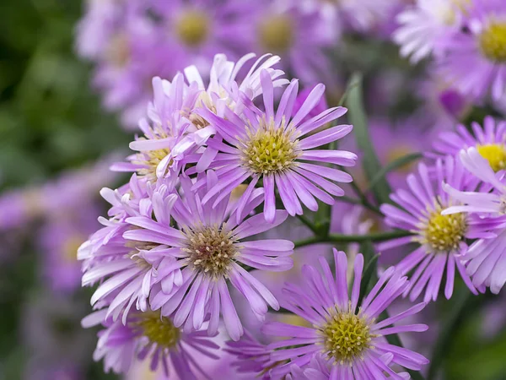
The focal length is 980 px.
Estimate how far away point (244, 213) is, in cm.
14.3
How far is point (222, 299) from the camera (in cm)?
14.4
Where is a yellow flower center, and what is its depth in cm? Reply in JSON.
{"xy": [269, 149], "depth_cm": 14.6}
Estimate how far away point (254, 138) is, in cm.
14.9
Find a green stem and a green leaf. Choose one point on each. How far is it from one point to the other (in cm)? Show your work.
Green stem: at (352, 238), depth ~ 16.5 cm
Green leaf: at (365, 139), depth ~ 17.6 cm
Offset in the image plane ~ 1.8 cm
Depth offset = 17.6 - 16.5 = 1.1 cm
Total distance = sqrt(offset in the image plane**2 + depth offset**2) = sqrt(1.8**2 + 1.1**2) = 2.1 cm
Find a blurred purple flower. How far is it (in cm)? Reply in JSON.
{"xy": [434, 229], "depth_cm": 15.8}
